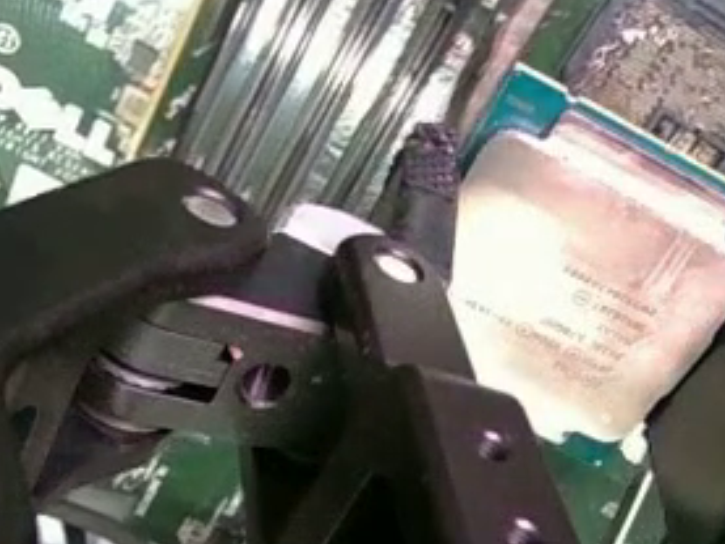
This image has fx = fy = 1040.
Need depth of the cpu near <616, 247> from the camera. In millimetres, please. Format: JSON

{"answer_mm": 139}

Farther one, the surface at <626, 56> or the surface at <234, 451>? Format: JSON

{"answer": "surface at <234, 451>"}

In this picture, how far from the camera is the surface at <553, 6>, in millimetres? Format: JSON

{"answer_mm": 171}

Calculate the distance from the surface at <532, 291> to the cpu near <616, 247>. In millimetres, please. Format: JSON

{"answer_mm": 13}

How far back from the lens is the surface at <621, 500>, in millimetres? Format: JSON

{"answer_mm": 222}

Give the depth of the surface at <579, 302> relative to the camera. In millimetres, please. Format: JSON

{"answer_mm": 144}

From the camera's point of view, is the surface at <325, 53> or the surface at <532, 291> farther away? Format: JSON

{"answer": "surface at <325, 53>"}

